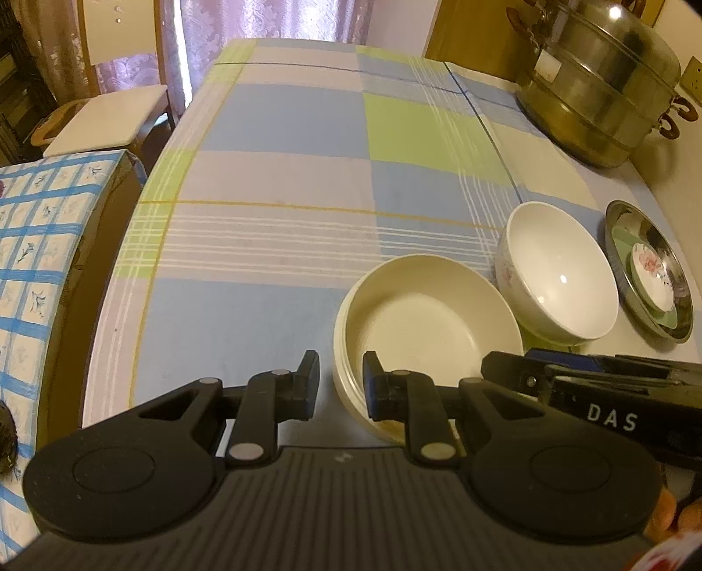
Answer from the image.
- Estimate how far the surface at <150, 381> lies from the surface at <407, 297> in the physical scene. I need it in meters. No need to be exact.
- Best guess: 0.18 meters.
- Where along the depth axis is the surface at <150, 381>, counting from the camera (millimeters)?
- The camera is 183 millimeters from the surface at <150, 381>.
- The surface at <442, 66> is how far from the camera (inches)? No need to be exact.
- The camera is 20 inches from the surface at <442, 66>.
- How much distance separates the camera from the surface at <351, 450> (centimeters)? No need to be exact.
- About 6 centimeters.
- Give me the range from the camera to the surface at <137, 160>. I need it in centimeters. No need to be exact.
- Depth: 76 centimeters.
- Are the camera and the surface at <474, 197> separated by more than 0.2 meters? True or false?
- True.
